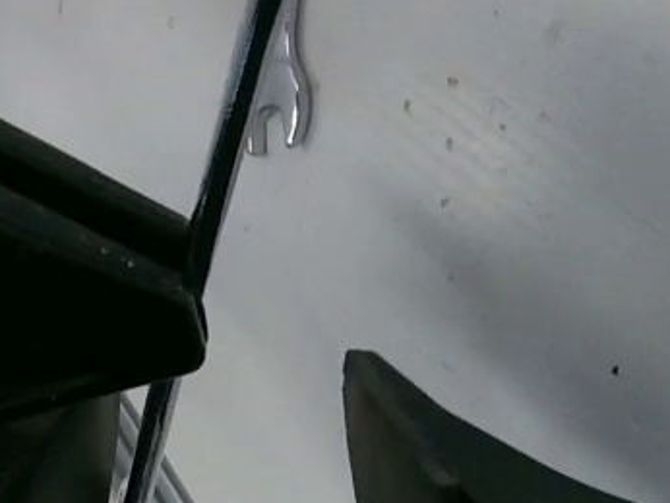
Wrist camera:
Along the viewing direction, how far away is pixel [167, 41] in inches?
~11.5 inches.

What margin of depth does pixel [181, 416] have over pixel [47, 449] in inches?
~8.0 inches.

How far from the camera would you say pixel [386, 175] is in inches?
~8.7 inches.

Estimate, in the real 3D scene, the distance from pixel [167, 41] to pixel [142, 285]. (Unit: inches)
~8.6 inches.

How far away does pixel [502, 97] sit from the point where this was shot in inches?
~7.7 inches.

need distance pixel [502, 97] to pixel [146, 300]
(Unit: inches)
~5.0 inches.

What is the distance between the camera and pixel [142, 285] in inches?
~3.8 inches.

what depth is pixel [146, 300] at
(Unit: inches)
~3.8 inches.

